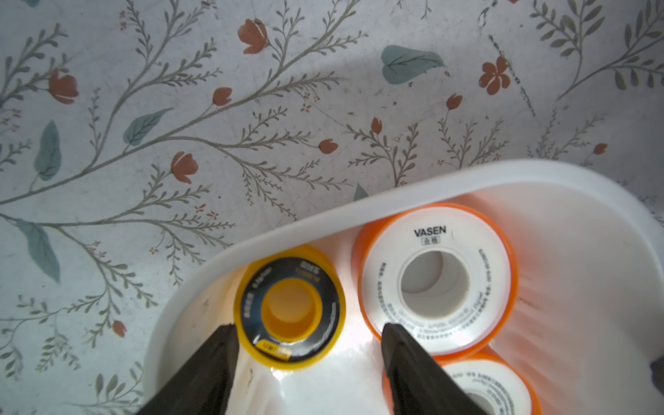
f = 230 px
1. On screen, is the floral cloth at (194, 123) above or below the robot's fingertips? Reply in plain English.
The floral cloth at (194, 123) appears above the robot's fingertips in the photo.
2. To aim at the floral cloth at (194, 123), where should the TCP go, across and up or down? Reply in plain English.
The offset is 6.3 cm left and 6.9 cm up.
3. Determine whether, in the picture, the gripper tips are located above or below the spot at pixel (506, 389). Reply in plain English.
The gripper tips appear above the spot at pixel (506, 389) in the picture.
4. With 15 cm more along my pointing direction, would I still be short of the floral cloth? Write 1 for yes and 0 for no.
0
